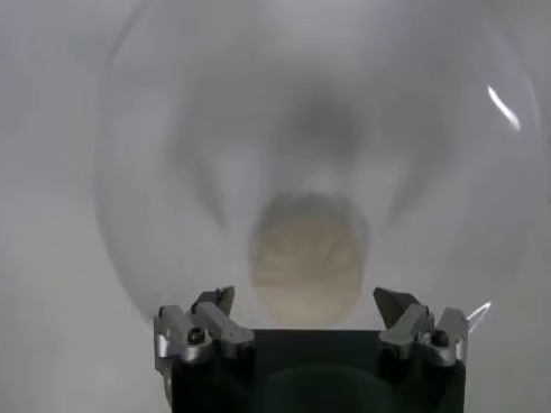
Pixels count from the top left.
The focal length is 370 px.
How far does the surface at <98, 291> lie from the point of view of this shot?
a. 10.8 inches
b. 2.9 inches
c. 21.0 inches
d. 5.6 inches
a. 10.8 inches

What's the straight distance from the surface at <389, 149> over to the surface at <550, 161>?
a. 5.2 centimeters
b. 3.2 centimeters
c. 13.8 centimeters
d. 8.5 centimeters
c. 13.8 centimeters

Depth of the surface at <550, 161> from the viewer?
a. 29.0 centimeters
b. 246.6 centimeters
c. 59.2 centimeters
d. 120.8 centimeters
a. 29.0 centimeters

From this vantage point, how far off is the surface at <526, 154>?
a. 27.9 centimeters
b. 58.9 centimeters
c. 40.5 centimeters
a. 27.9 centimeters

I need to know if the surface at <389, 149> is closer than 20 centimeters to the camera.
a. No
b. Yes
a. No

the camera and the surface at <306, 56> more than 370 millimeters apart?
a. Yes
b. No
b. No

